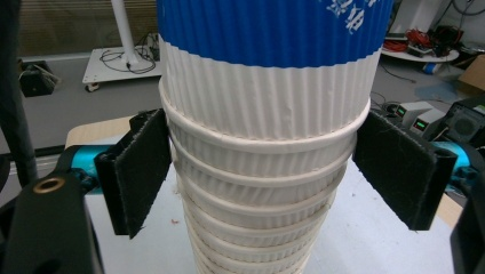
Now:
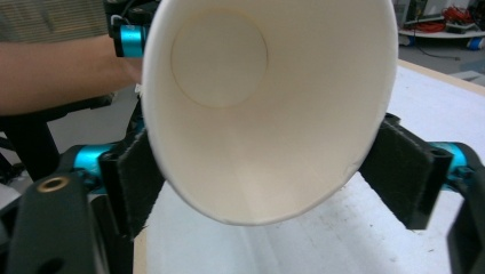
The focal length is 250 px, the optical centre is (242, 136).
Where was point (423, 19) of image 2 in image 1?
[389, 37]
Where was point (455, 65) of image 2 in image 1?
[411, 88]
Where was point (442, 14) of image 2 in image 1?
[405, 35]
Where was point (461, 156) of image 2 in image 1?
on the gripper
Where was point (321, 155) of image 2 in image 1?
out of view
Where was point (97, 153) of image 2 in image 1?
on the gripper
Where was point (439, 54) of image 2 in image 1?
[399, 74]
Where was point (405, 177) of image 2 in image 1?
on the gripper
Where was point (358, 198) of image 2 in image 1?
out of view
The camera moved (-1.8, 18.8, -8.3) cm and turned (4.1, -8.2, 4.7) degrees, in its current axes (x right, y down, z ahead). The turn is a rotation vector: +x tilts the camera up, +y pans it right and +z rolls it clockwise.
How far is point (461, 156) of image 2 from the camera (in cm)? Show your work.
Same point in image 1: it moves with the camera, so can't triangulate
Depth by eye ≈ 7.8 cm
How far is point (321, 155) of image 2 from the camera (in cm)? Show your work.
Same point in image 1: out of view, so can't triangulate
Depth by eye ≈ 10.4 cm
